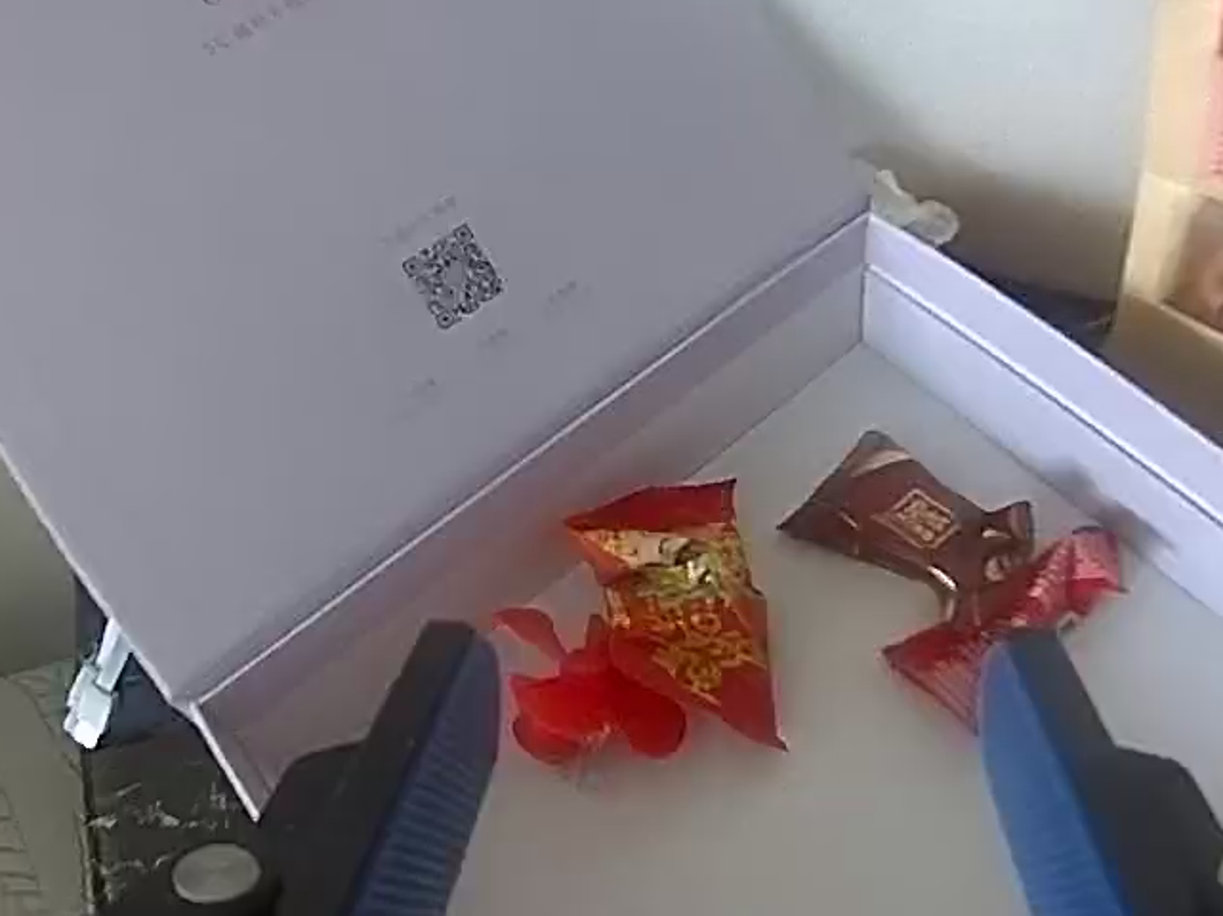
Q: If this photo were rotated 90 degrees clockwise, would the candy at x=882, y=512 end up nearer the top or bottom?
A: bottom
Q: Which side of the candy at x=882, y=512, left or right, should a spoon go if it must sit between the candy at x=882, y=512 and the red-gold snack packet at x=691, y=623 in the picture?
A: left
